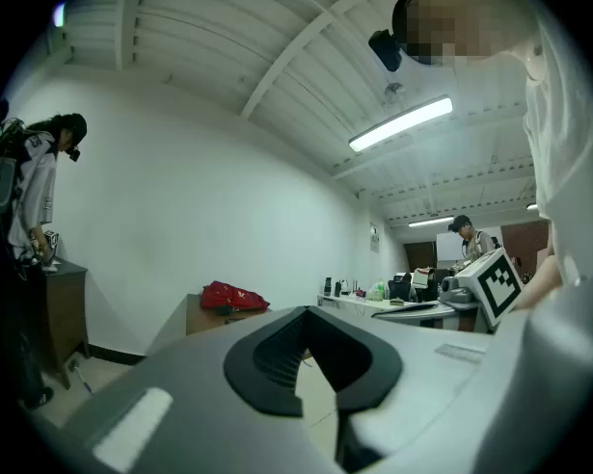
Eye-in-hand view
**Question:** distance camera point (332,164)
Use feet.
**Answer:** 7.9

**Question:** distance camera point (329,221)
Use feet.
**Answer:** 7.4

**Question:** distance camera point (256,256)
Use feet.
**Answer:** 4.8

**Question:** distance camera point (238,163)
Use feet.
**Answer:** 4.6

